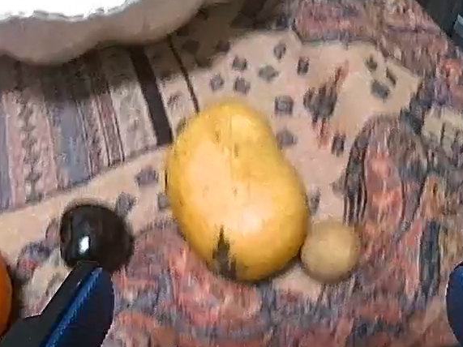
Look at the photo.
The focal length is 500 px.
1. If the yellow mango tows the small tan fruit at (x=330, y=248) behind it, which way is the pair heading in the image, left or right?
left
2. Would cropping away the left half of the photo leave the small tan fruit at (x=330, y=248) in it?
yes
